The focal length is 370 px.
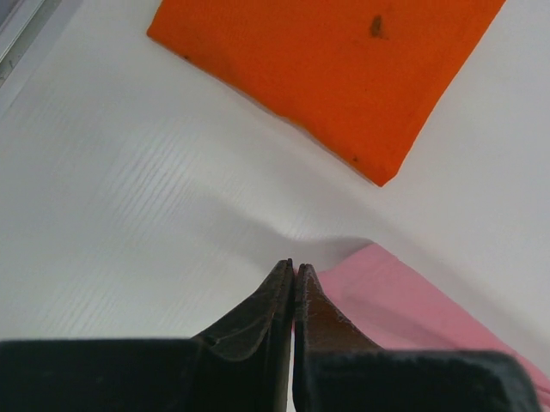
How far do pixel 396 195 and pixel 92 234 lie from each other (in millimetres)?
246

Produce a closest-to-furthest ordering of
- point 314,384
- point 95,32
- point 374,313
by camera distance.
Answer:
point 314,384 → point 95,32 → point 374,313

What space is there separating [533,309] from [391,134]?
0.786ft

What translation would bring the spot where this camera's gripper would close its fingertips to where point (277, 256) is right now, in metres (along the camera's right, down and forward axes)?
(-0.006, 0.016, 0.159)

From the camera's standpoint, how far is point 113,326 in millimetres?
293

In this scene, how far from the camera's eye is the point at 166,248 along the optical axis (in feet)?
0.969

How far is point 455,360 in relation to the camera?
0.030 m

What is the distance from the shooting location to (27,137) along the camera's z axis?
11.05 inches

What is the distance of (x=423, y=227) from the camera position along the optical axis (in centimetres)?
32.3

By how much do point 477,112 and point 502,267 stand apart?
0.497 feet

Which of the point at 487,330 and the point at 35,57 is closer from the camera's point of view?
the point at 35,57

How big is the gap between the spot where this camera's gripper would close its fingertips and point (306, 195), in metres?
0.164

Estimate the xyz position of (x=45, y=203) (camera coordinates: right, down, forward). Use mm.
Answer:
(-164, -1, 284)

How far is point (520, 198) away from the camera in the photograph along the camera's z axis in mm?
336

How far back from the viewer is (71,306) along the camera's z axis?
288mm

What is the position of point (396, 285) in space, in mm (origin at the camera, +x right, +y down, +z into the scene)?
(108, 71, 317)

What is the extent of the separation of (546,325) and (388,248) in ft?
0.649

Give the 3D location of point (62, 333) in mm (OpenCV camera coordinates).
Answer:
(-156, 94, 289)

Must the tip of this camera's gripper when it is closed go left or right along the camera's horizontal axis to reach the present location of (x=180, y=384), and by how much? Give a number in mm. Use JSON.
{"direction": "left", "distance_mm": 17}

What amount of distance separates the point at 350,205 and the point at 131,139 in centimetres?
18.0

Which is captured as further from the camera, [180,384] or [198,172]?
[198,172]

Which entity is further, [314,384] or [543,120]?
[543,120]

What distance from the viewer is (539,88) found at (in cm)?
33.3

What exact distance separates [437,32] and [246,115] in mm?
168

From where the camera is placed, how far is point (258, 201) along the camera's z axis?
30.3 cm

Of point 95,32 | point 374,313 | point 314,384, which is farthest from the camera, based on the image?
point 374,313

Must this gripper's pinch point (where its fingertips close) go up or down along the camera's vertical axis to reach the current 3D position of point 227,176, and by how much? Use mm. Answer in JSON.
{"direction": "up", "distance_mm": 49}
